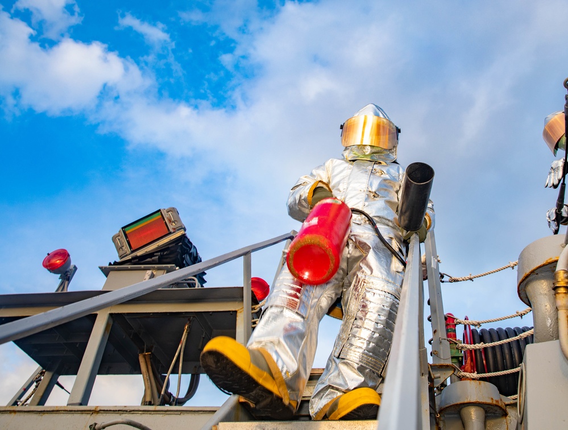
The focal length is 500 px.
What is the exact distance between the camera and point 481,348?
3.38 m

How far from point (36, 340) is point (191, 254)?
2042mm

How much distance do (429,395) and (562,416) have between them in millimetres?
1019

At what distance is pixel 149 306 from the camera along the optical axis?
15.8ft

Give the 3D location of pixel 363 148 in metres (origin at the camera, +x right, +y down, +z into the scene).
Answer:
(0.66, -0.55, 4.15)

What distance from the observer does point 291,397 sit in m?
2.23

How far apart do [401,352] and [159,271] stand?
510cm

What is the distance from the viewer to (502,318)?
350 cm

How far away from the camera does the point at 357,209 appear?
3223mm

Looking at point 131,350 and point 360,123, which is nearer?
point 360,123

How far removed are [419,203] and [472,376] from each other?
4.15ft

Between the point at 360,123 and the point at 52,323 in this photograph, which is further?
the point at 360,123

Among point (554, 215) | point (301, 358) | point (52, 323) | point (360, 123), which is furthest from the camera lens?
point (360, 123)

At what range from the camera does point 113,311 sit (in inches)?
192

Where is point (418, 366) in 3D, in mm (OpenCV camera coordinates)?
(295, 334, 1094)

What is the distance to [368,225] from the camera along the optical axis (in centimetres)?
313

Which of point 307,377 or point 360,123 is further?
point 360,123

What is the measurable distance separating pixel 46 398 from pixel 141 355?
143cm

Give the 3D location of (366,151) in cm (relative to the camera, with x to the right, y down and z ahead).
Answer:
(69, -53, 413)

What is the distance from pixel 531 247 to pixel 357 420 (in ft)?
5.00

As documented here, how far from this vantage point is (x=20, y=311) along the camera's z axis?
16.7 feet

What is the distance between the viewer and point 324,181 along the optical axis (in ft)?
12.3

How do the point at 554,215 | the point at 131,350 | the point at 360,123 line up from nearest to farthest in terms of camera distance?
the point at 554,215
the point at 360,123
the point at 131,350
